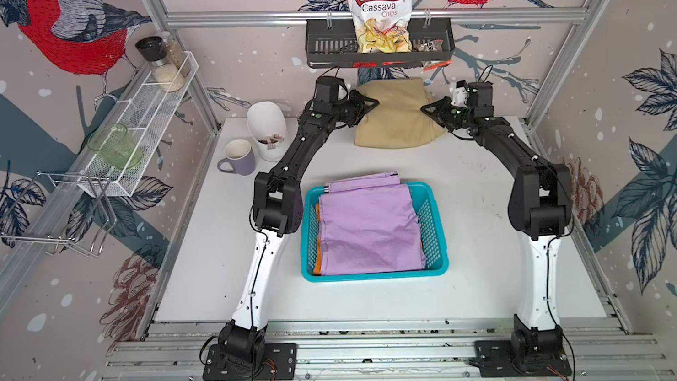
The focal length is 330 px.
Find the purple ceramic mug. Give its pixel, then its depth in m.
(239, 152), 1.068 m
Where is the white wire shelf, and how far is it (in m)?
(116, 163), 0.683 m
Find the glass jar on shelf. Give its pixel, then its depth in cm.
(170, 77), 84.2 cm
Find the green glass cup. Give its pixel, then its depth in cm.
(115, 141), 70.0 cm
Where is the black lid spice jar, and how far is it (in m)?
(154, 50), 0.798 m
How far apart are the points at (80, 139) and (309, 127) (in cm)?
48.5
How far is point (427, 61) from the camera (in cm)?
90.9
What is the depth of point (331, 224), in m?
0.89
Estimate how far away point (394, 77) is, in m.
1.16
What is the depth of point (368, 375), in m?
0.74
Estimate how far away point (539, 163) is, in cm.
64.1
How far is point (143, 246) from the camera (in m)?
0.89
